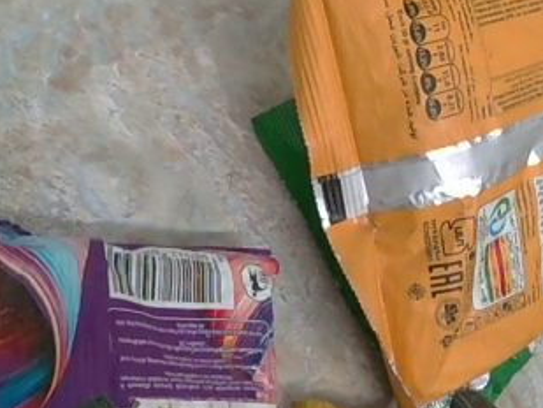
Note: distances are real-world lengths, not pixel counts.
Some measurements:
The direct distance between pixel (208, 164) and pixel (466, 57) works out to 89 millimeters.
In camera coordinates, pixel (438, 141) has a depth of 212 millimeters.
Judging by eye, pixel (137, 29) is 231 millimeters from the camera.
Of pixel (208, 164) and pixel (143, 378), the camera is closer to pixel (143, 378).
